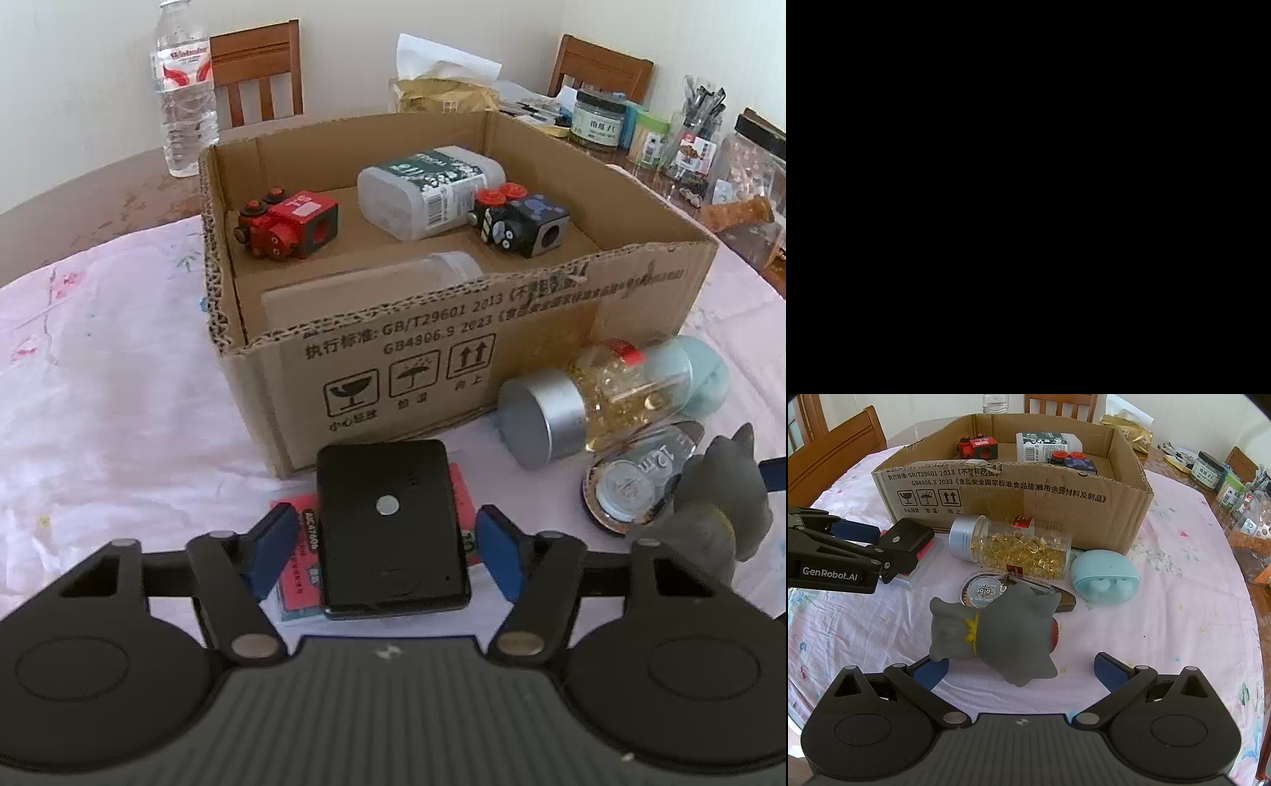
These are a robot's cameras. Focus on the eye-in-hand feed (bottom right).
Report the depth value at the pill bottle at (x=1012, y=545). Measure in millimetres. The pill bottle at (x=1012, y=545) sits about 160 mm away.
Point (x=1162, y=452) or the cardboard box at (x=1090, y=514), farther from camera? Farther: point (x=1162, y=452)
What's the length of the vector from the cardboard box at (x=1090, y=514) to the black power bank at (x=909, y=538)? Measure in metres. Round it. Just about 0.16 m.
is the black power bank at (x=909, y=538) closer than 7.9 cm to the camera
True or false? false
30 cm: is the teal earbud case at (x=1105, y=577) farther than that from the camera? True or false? false
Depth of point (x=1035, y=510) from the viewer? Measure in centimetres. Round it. It's about 17 cm away.
